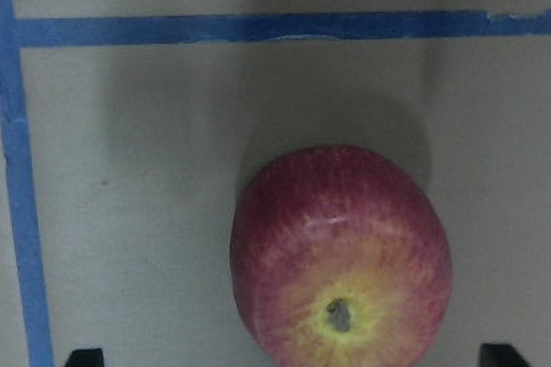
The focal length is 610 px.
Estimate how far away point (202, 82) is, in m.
0.224
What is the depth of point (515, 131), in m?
0.243
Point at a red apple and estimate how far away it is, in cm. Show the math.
Pixel: (340, 256)
Edges: (233, 278), (447, 256)
Apparent span = sqrt((447 - 233)**2 + (278 - 256)**2) = 215 px
Actual span ~ 6.9 cm
Depth = focal length * actual span / apparent span = 610 * 6.9 / 215 = 19.6 cm
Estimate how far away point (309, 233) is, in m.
0.186
